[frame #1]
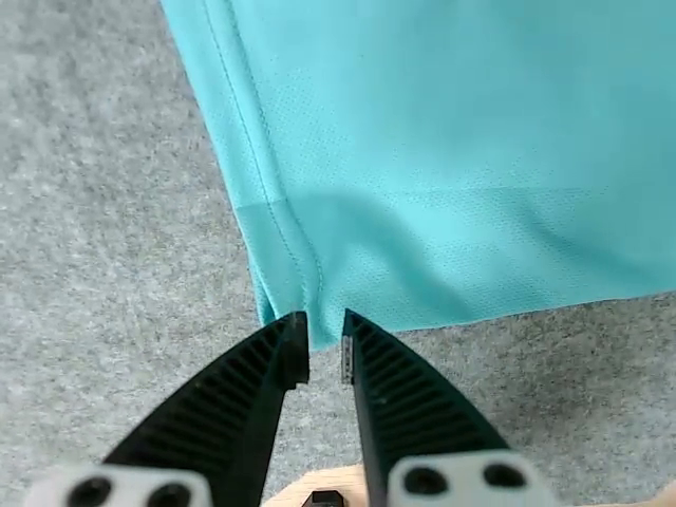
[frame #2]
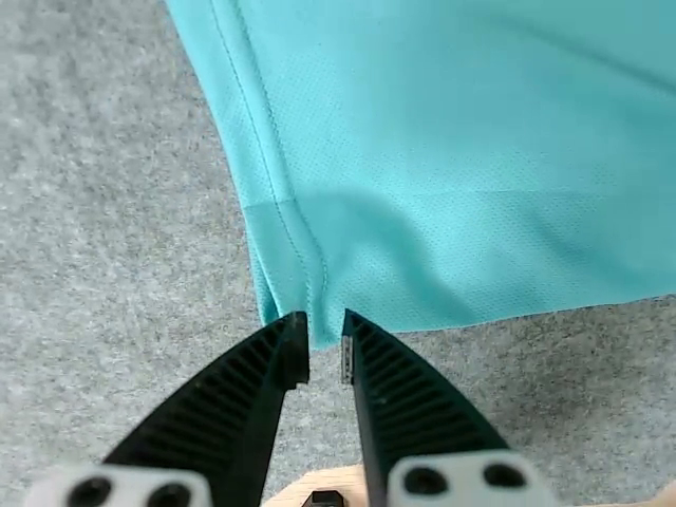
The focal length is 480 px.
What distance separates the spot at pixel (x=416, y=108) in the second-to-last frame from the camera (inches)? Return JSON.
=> {"value_in": 6.7}
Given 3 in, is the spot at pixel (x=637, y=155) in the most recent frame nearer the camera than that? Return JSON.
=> {"value": false}
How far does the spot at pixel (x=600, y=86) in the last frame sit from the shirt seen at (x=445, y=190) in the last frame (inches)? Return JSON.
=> {"value_in": 2.5}
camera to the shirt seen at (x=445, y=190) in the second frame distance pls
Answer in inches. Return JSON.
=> {"value_in": 7.1}
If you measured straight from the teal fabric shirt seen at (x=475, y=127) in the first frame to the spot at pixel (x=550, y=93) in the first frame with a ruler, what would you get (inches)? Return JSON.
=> {"value_in": 1.1}
